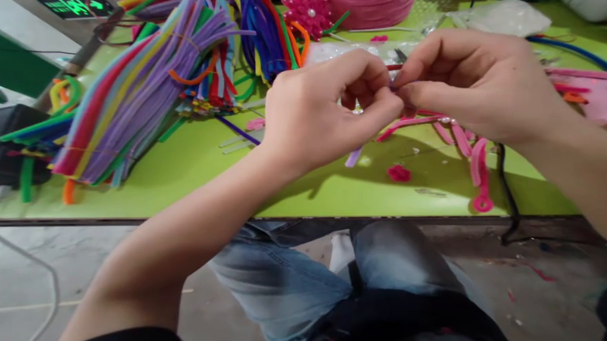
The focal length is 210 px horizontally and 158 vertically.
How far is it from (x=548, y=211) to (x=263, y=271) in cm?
43.3

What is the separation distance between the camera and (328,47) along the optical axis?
1.008ft

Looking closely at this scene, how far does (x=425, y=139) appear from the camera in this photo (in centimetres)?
23.6

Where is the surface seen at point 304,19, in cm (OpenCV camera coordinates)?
(0.2, -30.7, 32.0)

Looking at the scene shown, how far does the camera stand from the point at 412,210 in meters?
0.203

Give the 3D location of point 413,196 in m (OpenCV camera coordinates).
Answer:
(0.112, 0.035, 0.207)

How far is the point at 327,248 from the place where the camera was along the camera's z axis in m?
0.953

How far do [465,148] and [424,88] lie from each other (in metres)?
0.150

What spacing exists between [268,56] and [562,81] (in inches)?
14.51

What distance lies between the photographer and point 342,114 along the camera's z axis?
13.6cm

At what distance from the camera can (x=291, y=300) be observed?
40.3cm

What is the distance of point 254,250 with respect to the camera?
42.7 cm

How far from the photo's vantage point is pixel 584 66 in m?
0.239

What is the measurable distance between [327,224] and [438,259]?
246mm

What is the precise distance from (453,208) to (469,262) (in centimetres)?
92.8

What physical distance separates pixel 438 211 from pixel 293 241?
1.035 ft

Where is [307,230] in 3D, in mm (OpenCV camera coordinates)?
(10, 154, 431)

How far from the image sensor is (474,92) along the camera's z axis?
10.8 cm
